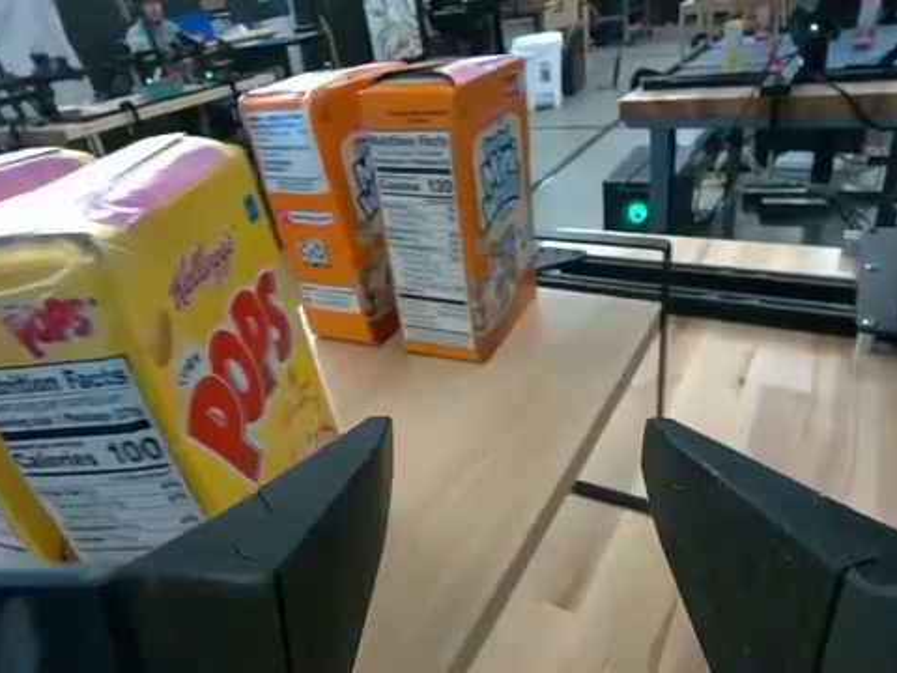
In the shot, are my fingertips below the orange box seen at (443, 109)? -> yes
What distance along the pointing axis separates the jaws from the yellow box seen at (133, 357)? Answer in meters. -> 0.012 meters
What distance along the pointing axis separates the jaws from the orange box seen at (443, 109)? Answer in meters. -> 0.138 meters
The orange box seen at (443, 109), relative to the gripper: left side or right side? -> left
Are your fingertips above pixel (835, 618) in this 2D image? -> yes
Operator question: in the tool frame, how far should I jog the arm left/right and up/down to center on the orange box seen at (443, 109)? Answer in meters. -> left by 0.021 meters; up by 0.060 meters
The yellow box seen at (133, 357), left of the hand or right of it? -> left
